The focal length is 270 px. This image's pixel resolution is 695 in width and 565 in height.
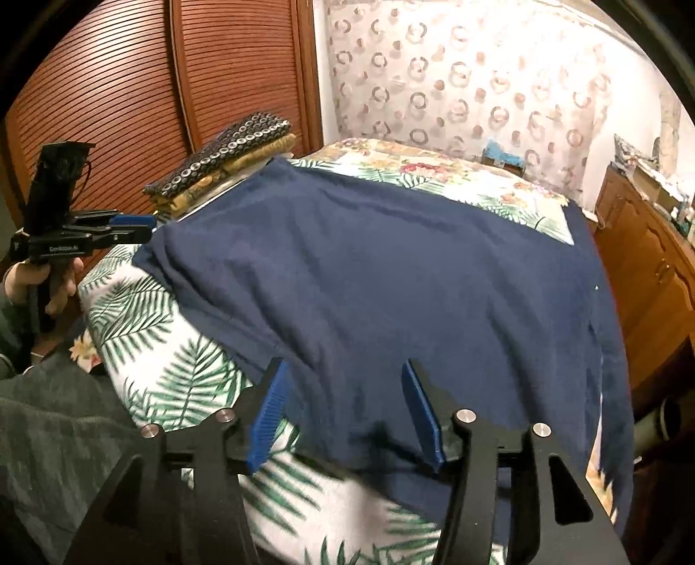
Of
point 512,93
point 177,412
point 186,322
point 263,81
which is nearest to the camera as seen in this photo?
point 177,412

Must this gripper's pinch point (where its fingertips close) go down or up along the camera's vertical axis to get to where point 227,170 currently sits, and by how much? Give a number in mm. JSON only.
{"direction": "up", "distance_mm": 254}

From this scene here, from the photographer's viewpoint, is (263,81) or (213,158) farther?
(263,81)

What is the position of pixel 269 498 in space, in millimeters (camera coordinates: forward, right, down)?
(125, -49, 124)

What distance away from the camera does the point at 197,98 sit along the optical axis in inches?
25.43

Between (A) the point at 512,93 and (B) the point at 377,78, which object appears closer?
(A) the point at 512,93

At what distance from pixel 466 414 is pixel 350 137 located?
8.355ft

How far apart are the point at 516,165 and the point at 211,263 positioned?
7.140ft

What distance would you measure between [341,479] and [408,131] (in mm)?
2336

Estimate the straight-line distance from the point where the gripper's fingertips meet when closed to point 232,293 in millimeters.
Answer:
147

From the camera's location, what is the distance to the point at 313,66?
1037 mm

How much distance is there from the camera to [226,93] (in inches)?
29.11

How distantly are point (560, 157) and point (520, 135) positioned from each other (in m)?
0.36

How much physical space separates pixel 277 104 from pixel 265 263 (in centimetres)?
115.6

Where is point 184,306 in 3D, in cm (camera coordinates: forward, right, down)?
(23.1, -16.3, 1.0)

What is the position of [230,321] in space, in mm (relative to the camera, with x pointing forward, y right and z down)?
(213, -101, 22)

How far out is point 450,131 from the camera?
5.646 ft

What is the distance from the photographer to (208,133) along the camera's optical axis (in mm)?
763

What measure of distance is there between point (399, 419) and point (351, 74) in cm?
247.4

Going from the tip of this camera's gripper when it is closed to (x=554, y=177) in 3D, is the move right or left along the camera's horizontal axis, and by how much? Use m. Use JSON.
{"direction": "right", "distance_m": 1.573}

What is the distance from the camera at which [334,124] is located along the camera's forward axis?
81.43 inches

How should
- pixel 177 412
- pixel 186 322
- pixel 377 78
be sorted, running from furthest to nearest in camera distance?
pixel 377 78
pixel 186 322
pixel 177 412

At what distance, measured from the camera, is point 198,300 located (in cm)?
22.9

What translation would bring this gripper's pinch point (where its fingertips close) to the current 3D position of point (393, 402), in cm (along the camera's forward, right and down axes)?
(3.2, 2.7, 3.1)

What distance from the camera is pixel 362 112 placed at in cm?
193.0

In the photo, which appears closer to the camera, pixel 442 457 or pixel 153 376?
pixel 442 457

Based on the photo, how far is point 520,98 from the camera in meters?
1.25
